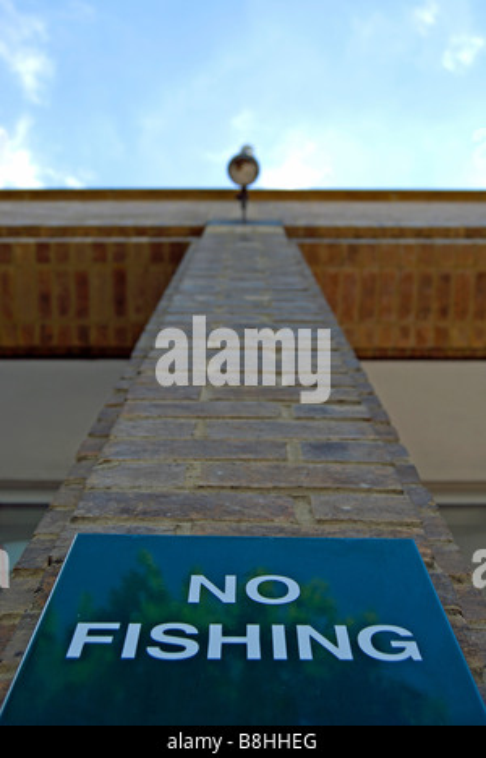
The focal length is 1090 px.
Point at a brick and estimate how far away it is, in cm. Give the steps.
Pixel: (185, 506)
Edges: (80, 504), (292, 507)
Size in pixels = √((292 − 80)² + (507 − 504)²) = 212 px
Real size ≈ 21.5 cm
Depth = focal length × real size / size in pixels = 1090 × 21.5 / 212 = 110.5 cm
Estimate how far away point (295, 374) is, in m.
1.371
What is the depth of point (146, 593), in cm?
97.0
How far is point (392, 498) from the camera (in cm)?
112.8
